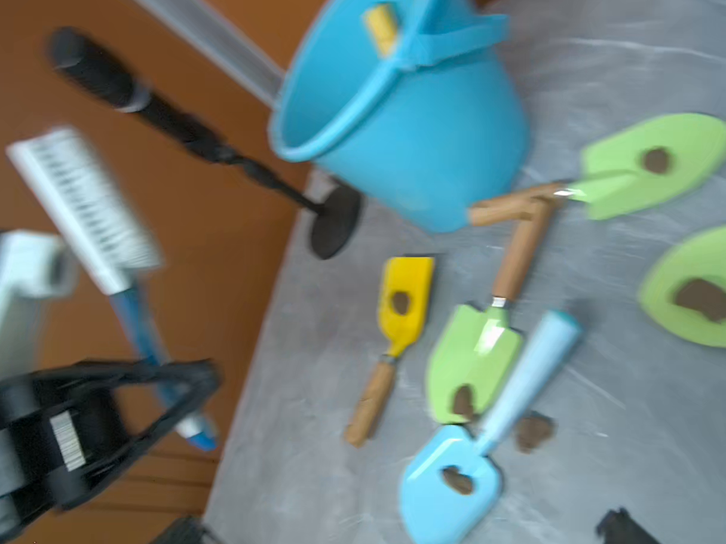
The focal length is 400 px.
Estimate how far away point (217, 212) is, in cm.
67.9
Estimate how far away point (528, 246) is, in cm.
32.6
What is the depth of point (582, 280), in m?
0.311
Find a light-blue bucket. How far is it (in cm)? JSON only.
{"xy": [413, 121], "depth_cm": 29.8}
